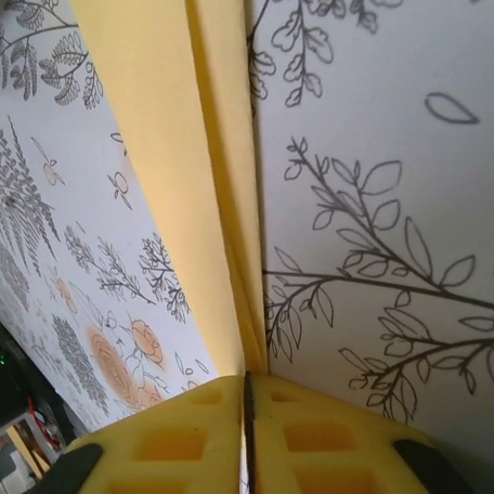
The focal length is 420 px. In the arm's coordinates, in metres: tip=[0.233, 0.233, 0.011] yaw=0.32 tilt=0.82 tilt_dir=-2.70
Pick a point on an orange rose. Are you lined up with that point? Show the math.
Orange rose: at (145, 339)
Spot straight below the gripper: (258, 385)
Offset right in the image: about -0.050 m
Offset up in the image: about -0.021 m (measured parallel to the ground, though from here the point appears above the landing spot)
Image right, in the arm's axes = (cos(yaw), sin(yaw)) = (cos(0.32), sin(0.32)) = (0.949, 0.315)
Image up, in the arm's axes = (-sin(yaw), cos(yaw)) = (-0.315, 0.949)
Move = offset right * image right + offset up * image up = -0.050 * (0.949, 0.315) + (-0.021) * (-0.315, 0.949) = (-0.041, -0.036) m
Goal = tip + move = (0.233, 0.233) + (-0.041, -0.036) = (0.192, 0.197) m
Length of the move = sqrt((-0.041)^2 + (-0.036)^2) = 0.055 m
Lined up (within 0.02 m)? 0.055 >= 0.02, so no
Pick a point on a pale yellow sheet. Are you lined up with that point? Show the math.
Pale yellow sheet: at (165, 36)
Spot straight below the gripper: (258, 385)
Offset right in the image: about -0.019 m
Offset up in the image: about 0.070 m
Image right, in the arm's axes = (cos(yaw), sin(yaw)) = (cos(0.32), sin(0.32)) = (0.949, 0.315)
Image up, in the arm's axes = (-sin(yaw), cos(yaw)) = (-0.315, 0.949)
Move = offset right * image right + offset up * image up = -0.019 * (0.949, 0.315) + 0.070 * (-0.315, 0.949) = (-0.040, 0.060) m
Goal = tip + move = (0.233, 0.233) + (-0.040, 0.060) = (0.193, 0.293) m
Length of the move = sqrt((-0.040)^2 + 0.060^2) = 0.072 m
Lined up (within 0.02 m)? 0.072 >= 0.02, so no
